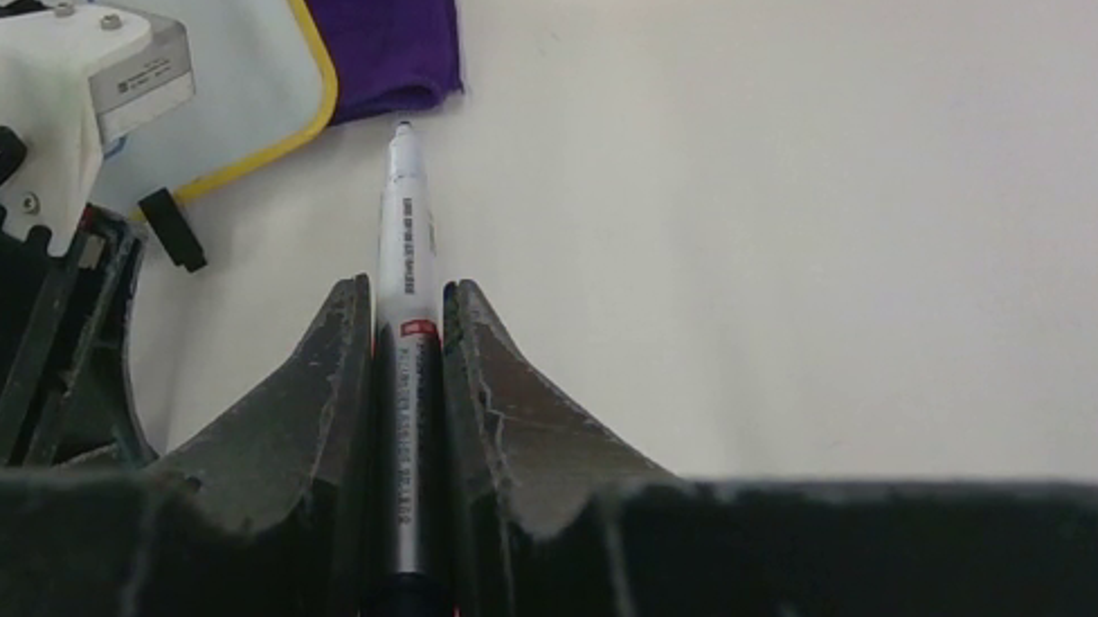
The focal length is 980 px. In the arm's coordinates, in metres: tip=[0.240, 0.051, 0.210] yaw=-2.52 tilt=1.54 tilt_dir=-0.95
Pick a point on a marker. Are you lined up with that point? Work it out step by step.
Marker: pixel (406, 230)
Going straight down, the gripper lands at: (409, 297)
Error right in the picture ≈ -0.002 m
Error up in the picture ≈ 0.019 m
Picture right, in the arm's axes = (cos(yaw), sin(yaw)) = (cos(-2.52), sin(-2.52)) = (-0.813, -0.582)
Picture up, in the arm's axes = (-sin(yaw), cos(yaw)) = (0.582, -0.813)
Move = error right · picture right + error up · picture up = -0.002 · (-0.813, -0.582) + 0.019 · (0.582, -0.813) = (0.013, -0.014) m
Goal = tip + move = (0.240, 0.051) + (0.013, -0.014) = (0.253, 0.037) m
Length of the move = √(0.013² + (-0.014)²) = 0.019 m
Lined up (within 0.02 m)? 0.019 < 0.02, so yes
